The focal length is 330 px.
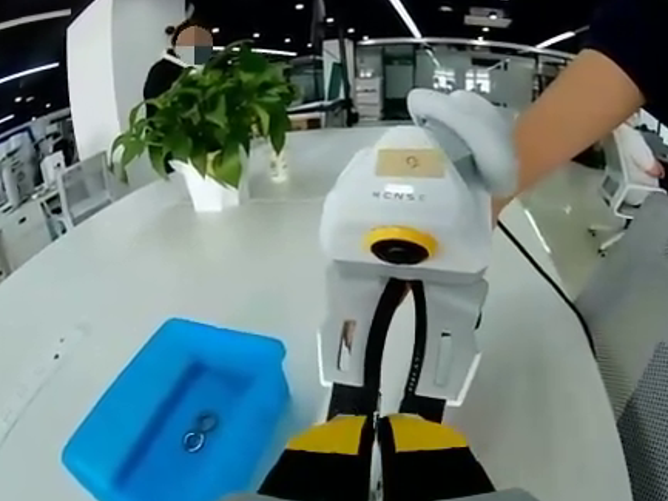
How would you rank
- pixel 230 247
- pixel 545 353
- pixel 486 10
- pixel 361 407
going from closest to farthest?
pixel 361 407 → pixel 545 353 → pixel 230 247 → pixel 486 10

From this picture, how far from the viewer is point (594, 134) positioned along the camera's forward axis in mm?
178

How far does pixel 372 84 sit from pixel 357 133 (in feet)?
15.016

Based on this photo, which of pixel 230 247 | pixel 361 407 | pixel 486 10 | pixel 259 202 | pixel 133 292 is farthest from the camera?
pixel 486 10

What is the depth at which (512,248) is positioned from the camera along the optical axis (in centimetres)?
40.3

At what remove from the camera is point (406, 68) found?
5046 millimetres

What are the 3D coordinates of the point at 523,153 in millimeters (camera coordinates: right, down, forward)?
(133, -72, 196)

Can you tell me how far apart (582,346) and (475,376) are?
120 mm

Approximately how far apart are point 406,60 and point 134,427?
19.981 ft

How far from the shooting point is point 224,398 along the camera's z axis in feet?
0.786

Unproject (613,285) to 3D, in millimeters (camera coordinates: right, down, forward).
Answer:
(284, 32, 241)

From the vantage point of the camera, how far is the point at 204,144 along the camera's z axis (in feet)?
1.727

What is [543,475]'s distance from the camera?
0.141m

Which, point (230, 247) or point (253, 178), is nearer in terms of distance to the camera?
point (230, 247)

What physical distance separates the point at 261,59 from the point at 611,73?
584mm

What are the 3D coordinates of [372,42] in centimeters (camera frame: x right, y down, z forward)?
(57.2, -374.3, 494.4)

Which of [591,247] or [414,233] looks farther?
[591,247]

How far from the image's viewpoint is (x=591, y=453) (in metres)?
0.140

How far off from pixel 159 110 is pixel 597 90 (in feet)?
2.085

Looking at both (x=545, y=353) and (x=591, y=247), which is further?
(x=591, y=247)

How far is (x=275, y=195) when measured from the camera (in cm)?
70.7

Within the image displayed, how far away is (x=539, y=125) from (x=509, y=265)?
0.224 metres

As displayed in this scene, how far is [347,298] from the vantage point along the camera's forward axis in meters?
0.169
